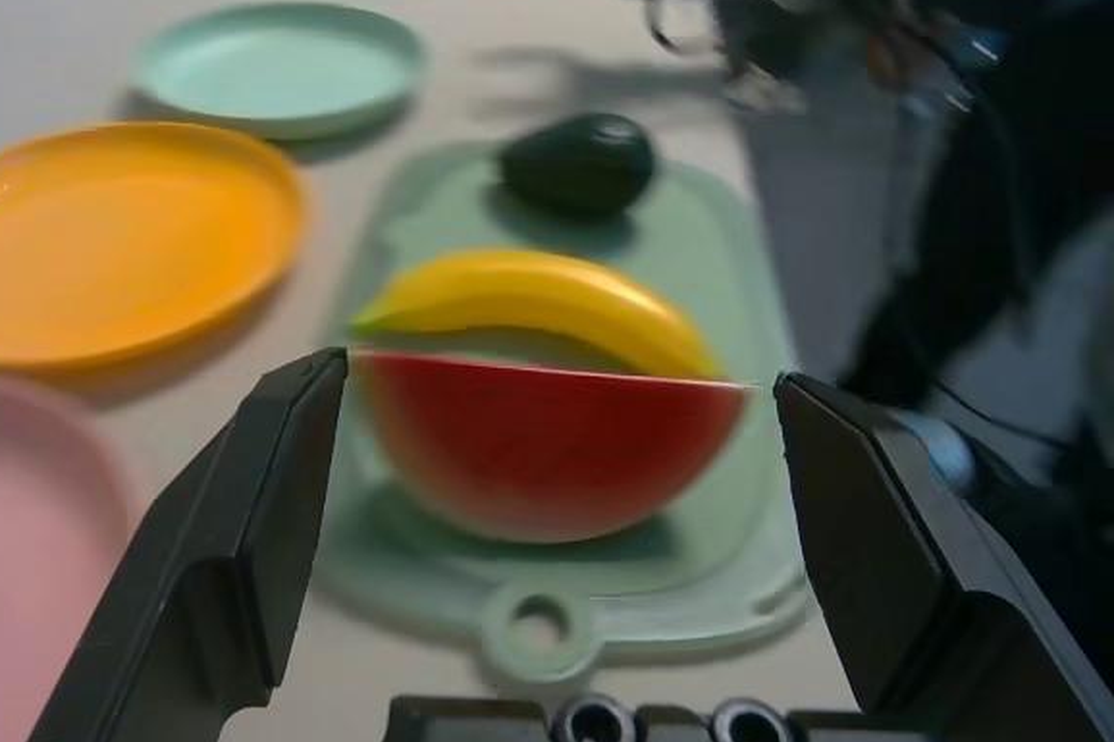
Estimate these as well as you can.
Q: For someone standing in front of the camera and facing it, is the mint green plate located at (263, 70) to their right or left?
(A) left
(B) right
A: B
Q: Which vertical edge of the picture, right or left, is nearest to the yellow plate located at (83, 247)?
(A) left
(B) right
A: A
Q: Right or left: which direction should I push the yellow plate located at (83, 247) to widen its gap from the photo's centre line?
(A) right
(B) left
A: B
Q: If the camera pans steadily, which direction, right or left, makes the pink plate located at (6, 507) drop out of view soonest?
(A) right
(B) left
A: A
